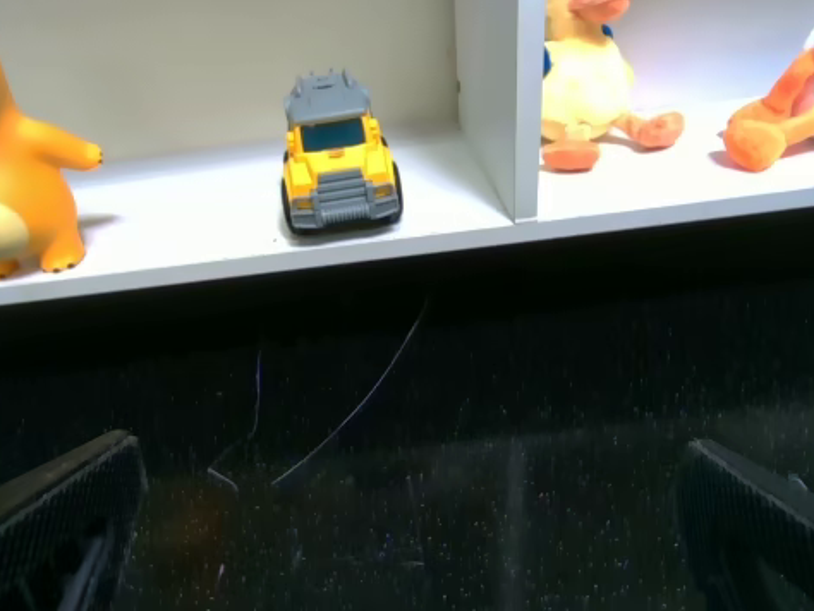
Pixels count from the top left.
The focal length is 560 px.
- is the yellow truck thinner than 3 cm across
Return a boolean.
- False
